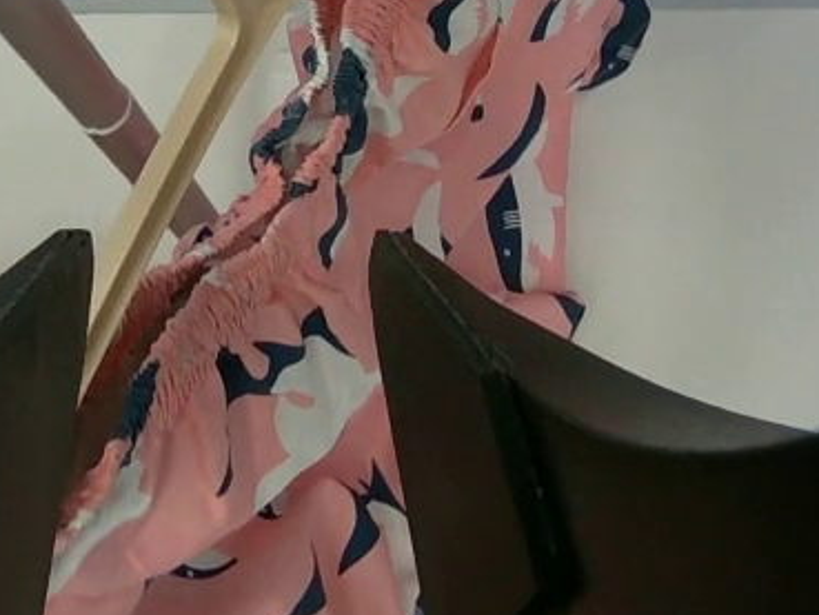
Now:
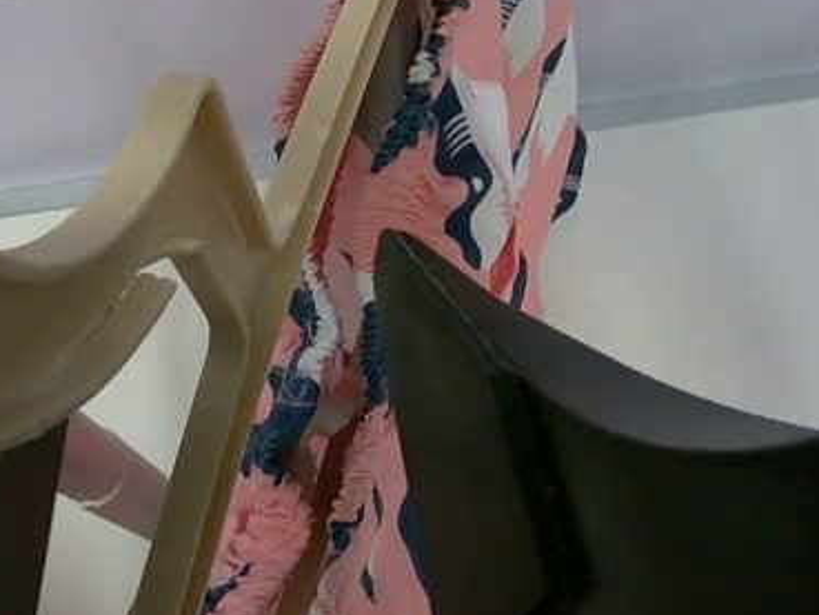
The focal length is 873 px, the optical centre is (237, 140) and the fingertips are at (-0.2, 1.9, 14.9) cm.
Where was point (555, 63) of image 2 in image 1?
out of view
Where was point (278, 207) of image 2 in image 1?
out of view
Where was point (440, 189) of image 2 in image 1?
out of view
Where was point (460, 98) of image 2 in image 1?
out of view
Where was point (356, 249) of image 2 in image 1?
[343, 13]
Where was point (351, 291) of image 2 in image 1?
[337, 41]
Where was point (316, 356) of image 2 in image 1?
[310, 86]
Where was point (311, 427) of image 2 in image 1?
[299, 135]
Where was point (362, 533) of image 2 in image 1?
[318, 201]
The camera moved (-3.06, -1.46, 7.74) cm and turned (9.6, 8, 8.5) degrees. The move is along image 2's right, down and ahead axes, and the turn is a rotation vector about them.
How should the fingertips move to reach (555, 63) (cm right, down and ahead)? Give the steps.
Same point in image 1: out of view, so can't triangulate
Depth ≈ 37.4 cm
Right of the camera = (x − centre x) × depth ÷ focal length = (555 − 237) × 37.4 ÷ 873 = 13.6 cm
Down from the camera = (y − centre y) × depth ÷ focal length = (63 − 140) × 37.4 ÷ 873 = -3.3 cm
Offset = (right, down, depth) − fingertips = (13.6, -3.3, 37.4) − (-0.2, 1.9, 14.9) = (13.8, -5.2, 22.5) cm
Between the fingers? no
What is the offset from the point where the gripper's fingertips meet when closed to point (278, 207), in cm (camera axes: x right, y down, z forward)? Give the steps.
Same point in image 1: out of view, so can't triangulate
Depth ≈ 14.5 cm
Right of the camera = (x − centre x) × depth ÷ focal length = (278 − 237) × 14.5 ÷ 873 = 0.7 cm
Down from the camera = (y − centre y) × depth ÷ focal length = (207 − 140) × 14.5 ÷ 873 = 1.1 cm
Offset = (right, down, depth) − fingertips = (0.7, 1.1, 14.5) − (-0.2, 1.9, 14.9) = (0.9, -0.8, -0.4) cm
Between the fingers? yes
